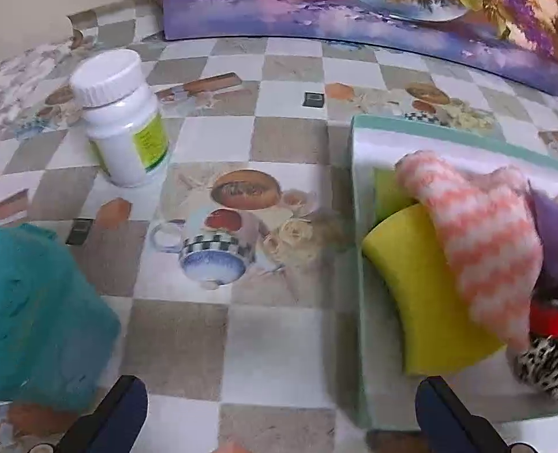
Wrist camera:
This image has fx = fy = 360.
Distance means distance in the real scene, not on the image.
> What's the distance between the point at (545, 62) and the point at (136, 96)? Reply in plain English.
About 21.1 inches, straight-line.
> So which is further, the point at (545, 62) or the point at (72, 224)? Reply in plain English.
The point at (545, 62) is deeper.
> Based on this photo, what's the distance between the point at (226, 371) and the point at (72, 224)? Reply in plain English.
Somewhere around 6.8 inches.
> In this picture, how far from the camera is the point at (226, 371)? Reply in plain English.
Approximately 7.5 inches.
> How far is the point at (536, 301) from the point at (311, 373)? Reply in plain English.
I'd say 6.2 inches.
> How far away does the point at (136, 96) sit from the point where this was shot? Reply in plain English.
8.4 inches from the camera.
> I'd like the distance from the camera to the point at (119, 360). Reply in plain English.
Around 7.6 inches.
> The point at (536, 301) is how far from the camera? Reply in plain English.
7.3 inches from the camera.
